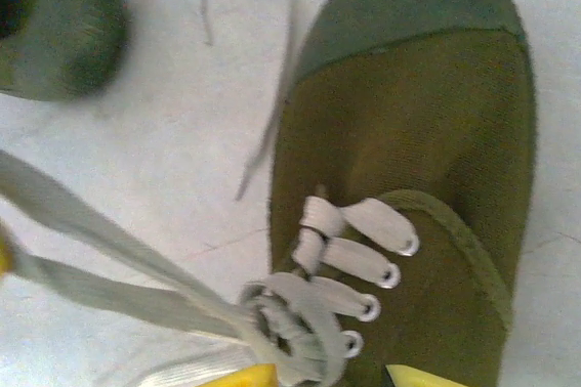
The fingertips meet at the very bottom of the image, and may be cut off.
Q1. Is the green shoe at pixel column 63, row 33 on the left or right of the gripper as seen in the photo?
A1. Easy: left.

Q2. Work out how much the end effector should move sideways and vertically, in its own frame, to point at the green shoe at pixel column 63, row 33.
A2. Go 14.8 centimetres to the left and 7.5 centimetres up.

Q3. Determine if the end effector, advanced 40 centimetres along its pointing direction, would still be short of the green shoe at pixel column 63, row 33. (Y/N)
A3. N.

